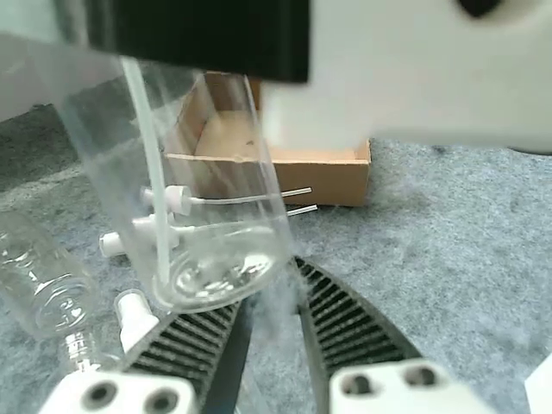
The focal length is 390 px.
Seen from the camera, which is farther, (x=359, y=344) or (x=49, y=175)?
(x=49, y=175)

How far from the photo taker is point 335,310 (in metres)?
0.102

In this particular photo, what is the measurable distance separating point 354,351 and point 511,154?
36.9cm

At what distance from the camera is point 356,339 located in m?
0.092

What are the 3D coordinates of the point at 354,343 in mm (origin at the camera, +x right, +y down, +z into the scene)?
(18, 32, 91)

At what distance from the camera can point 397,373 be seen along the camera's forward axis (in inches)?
3.02

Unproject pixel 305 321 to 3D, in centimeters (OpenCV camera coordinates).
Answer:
(0.8, 3.1, 10.4)

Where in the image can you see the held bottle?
(216, 276)

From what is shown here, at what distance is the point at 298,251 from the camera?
28.3 centimetres

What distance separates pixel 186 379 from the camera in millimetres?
82

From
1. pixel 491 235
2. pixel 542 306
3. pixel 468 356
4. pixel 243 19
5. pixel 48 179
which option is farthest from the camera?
pixel 48 179

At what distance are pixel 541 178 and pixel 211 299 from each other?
35.7 cm

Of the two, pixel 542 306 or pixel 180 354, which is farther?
pixel 542 306

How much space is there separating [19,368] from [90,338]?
38mm

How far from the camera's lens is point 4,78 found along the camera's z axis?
398mm

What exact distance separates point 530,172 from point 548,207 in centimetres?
5.0

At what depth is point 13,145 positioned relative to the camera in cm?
40.6

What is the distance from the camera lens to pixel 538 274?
0.871ft
